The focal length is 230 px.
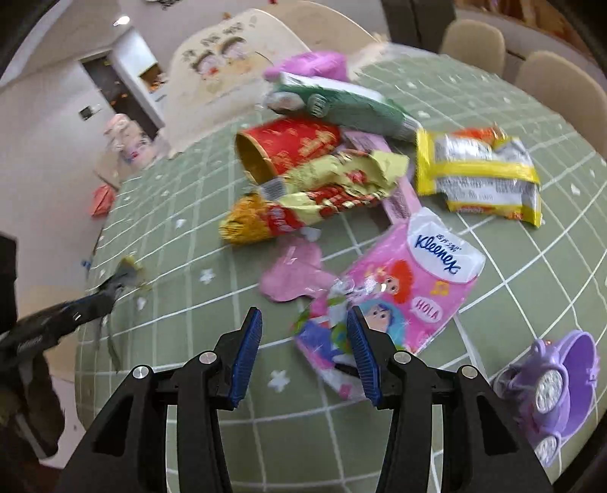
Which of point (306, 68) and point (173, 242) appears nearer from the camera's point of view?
point (306, 68)

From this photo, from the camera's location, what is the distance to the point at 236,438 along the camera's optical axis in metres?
0.12

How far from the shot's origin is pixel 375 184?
0.15m

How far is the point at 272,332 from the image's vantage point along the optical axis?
0.499 ft

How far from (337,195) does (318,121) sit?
0.08m

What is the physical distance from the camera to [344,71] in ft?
0.64

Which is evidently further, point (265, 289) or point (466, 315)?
point (265, 289)

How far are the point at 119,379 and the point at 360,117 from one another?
1.168 feet

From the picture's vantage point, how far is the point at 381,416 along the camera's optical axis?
103mm

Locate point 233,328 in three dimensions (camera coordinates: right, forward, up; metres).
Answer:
(-0.052, 0.162, -0.054)

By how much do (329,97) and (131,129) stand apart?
0.53 m

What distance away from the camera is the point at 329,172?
0.15 meters

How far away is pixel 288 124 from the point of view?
0.18 meters

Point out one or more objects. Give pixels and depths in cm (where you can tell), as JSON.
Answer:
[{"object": "Kleenex pack", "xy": [410, 292], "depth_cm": 11.5}, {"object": "purple toy", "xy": [562, 383]}]

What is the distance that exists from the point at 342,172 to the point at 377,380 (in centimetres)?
12.8

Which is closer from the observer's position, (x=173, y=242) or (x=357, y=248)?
(x=357, y=248)

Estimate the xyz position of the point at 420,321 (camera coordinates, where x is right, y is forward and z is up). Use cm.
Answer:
(6.2, 11.0, -3.5)

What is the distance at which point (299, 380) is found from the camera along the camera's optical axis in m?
0.13
